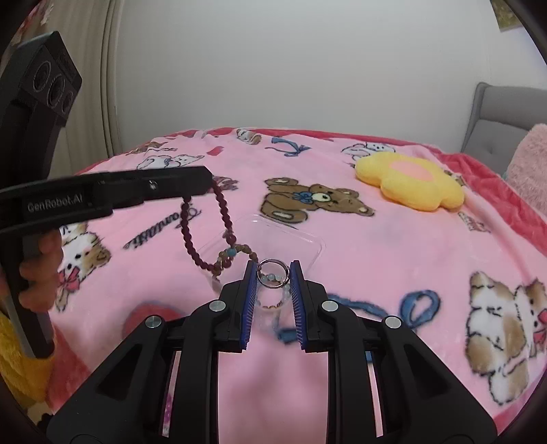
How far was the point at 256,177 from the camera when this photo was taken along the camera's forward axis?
0.503 meters

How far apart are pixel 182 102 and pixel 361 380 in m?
1.727

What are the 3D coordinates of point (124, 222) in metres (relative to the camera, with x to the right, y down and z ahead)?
(-0.291, 0.014, 0.340)

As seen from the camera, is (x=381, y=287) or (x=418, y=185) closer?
(x=381, y=287)

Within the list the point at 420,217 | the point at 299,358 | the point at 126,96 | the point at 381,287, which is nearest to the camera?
the point at 299,358

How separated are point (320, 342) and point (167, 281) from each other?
0.230 metres

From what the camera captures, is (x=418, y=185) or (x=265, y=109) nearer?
(x=418, y=185)

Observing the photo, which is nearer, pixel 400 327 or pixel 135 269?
pixel 400 327

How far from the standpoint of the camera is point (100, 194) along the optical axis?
0.202 feet

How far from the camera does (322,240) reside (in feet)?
1.002

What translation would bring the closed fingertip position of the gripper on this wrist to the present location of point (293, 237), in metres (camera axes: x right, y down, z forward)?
(0.030, -0.005, 0.183)

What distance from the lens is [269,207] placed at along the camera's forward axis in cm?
37.8

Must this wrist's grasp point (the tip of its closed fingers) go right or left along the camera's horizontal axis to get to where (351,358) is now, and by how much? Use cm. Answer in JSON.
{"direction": "right", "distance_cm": 2.4}

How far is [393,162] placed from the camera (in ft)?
1.635

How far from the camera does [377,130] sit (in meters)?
1.048

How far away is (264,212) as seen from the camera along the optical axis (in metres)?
0.363

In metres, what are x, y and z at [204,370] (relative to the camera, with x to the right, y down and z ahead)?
(-0.020, 0.046, 0.048)

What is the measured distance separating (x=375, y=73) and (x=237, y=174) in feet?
3.391

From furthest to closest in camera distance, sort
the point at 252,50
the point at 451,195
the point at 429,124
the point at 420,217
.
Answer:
the point at 252,50
the point at 429,124
the point at 451,195
the point at 420,217

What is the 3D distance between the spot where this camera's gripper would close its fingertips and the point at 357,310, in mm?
136

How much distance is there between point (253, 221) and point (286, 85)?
1.084 m

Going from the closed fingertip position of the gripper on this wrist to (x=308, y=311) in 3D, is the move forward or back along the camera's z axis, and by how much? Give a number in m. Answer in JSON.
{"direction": "back", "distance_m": 0.050}

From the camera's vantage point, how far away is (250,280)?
10.2 cm

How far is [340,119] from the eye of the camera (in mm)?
1088

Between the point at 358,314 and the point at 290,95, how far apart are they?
1228 mm

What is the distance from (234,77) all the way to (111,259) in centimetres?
131.2

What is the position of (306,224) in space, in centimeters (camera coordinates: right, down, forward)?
(5.6, 1.4, 33.7)
